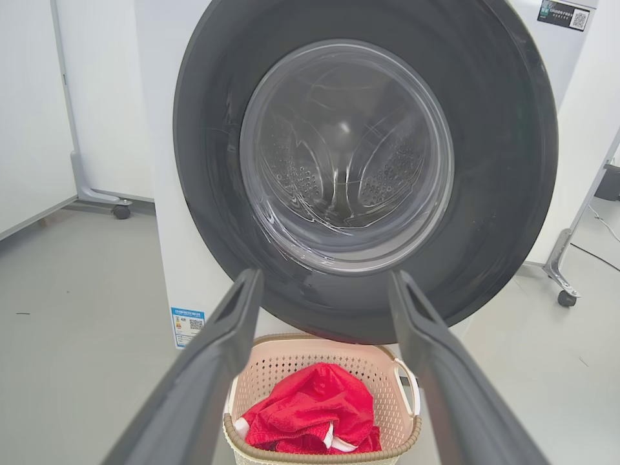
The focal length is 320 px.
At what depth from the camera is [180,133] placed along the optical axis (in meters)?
0.384

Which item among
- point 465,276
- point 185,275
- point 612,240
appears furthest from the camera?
point 612,240

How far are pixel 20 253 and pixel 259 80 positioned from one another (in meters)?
0.800

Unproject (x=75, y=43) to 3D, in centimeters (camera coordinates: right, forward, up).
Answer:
(-60.2, 80.2, 48.4)

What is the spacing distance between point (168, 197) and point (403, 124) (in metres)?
0.335

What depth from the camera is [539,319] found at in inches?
33.13

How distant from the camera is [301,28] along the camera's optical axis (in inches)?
13.05

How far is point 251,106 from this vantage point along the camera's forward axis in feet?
1.285

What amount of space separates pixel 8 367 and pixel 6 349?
44 millimetres

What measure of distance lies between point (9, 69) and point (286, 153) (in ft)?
2.316

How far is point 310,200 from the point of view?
1.572 ft

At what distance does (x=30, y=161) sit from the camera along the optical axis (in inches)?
31.30

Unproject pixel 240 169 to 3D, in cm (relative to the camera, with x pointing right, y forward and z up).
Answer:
(-9.4, 43.1, 8.5)

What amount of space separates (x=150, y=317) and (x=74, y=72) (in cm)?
69.3

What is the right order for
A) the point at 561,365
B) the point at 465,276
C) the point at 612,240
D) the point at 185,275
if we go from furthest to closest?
1. the point at 612,240
2. the point at 561,365
3. the point at 185,275
4. the point at 465,276

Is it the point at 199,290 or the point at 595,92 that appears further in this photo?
the point at 595,92

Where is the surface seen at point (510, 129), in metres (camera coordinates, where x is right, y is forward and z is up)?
(0.193, 0.287, 0.099)

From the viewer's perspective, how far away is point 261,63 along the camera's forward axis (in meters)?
0.357

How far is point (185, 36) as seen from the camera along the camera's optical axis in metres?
0.354

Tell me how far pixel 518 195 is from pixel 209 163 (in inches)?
13.95

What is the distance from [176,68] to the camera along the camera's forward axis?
0.370 meters

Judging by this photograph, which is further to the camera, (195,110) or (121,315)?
(121,315)

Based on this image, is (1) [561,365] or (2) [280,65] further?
(1) [561,365]
